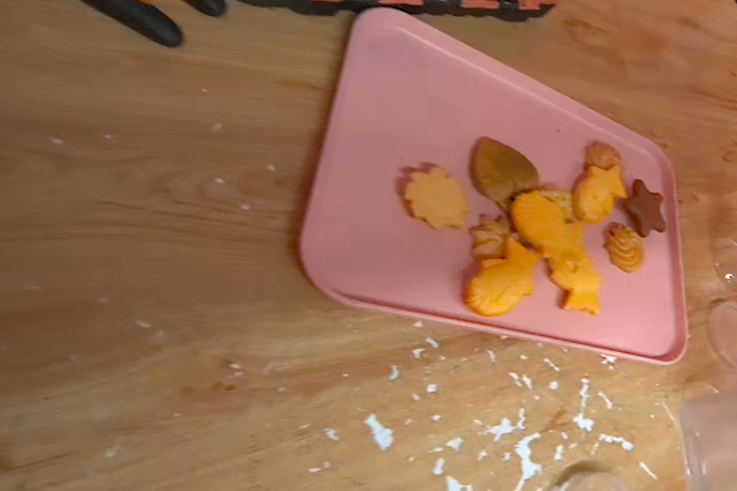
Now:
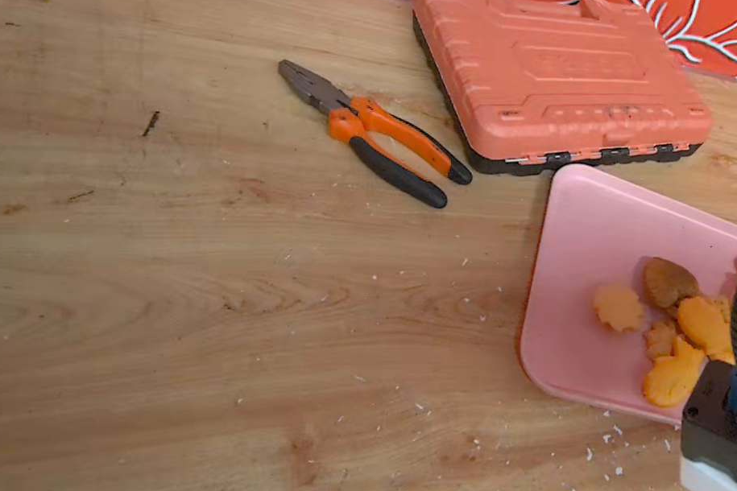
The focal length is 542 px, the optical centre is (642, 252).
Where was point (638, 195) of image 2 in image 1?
[472, 60]
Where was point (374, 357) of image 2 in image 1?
[62, 259]
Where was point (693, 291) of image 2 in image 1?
[532, 184]
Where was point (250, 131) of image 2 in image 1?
out of view
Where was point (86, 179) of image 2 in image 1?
out of view
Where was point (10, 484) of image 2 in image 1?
out of view
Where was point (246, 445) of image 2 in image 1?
out of view
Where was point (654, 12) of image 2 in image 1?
out of view
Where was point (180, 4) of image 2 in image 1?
out of view
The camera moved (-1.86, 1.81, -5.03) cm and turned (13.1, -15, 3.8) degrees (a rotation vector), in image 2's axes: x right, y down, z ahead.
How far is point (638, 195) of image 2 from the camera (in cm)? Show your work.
Same point in image 1: (472, 60)
Lens distortion: small, but non-square pixels can throw off triangulation
Depth by eye ≈ 53.4 cm
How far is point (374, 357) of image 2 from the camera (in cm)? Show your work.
Same point in image 1: (62, 259)
Lens distortion: small
Corrected for the turn = (62, 259) rotated by (-13.1, 15, -3.8) degrees = (297, 400)
Disparity in x = 297 - 374 = -77 px
Pixels from centre = 297 - 642 = -345 px
Depth = (focal length * move right - pixels from centre * move ahead) / disparity = (542 * (-1.86) - (-345) * (-5.03)) / (-77) = (-1008.12 - 1735.35) / (-77) = -2743.47 / (-77) = 35.6 cm
